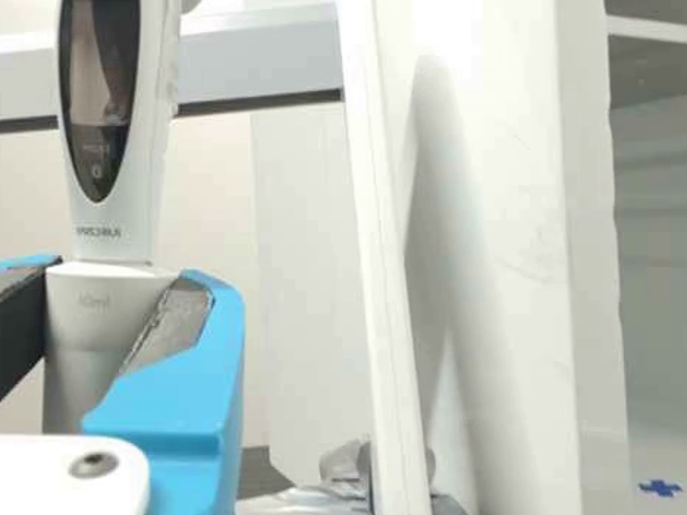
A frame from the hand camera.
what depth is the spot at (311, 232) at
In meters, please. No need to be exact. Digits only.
0.48

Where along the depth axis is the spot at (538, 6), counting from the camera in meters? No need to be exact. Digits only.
0.28

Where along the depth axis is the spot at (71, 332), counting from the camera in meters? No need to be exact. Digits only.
0.12

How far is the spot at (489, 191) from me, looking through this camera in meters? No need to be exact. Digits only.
0.32

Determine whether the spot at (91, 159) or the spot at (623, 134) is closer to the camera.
spot at (91, 159)

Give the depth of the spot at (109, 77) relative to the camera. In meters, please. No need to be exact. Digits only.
0.11

